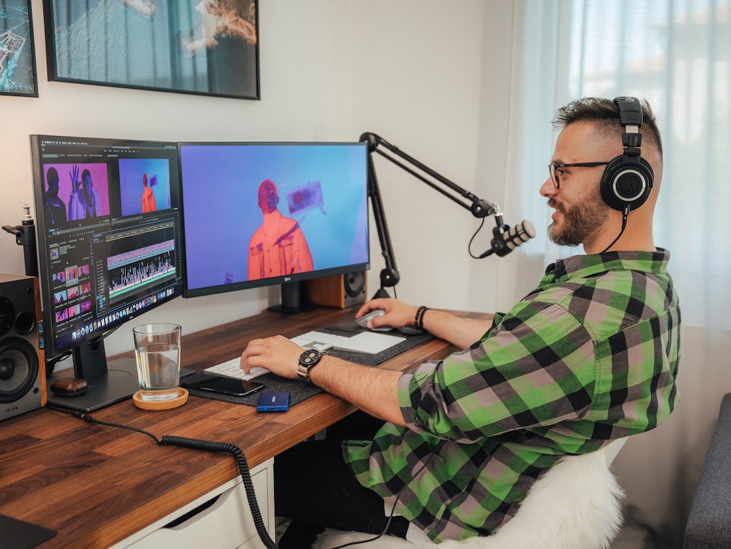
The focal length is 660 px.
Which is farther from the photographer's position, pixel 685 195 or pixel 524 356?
pixel 685 195

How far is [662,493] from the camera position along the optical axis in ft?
7.20

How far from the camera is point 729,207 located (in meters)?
2.01

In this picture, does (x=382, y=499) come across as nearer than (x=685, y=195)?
Yes

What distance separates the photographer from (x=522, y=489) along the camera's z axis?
112 cm

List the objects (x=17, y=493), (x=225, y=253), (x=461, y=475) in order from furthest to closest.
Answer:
(x=225, y=253), (x=461, y=475), (x=17, y=493)

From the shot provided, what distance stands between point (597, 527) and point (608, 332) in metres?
0.30

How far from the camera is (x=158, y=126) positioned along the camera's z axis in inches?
66.6

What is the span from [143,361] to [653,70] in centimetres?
174

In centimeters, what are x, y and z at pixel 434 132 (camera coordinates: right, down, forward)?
(26, -52, 241)

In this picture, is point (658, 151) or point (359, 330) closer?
point (658, 151)

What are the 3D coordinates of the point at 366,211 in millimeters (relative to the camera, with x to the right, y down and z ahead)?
(3, -196, 2045)

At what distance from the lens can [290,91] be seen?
2164 millimetres

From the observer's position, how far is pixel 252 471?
1043 millimetres

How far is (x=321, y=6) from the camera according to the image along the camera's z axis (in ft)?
7.49

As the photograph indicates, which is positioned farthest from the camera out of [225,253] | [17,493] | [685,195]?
[685,195]

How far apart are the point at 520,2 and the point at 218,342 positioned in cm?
149

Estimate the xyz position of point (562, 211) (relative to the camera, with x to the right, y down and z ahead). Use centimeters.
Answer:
(37, -12, 124)

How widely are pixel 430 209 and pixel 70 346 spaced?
159cm

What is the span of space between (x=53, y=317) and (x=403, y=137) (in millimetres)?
1651

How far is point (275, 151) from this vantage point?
1.78 meters

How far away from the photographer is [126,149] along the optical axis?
128 centimetres

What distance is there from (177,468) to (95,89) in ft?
3.17
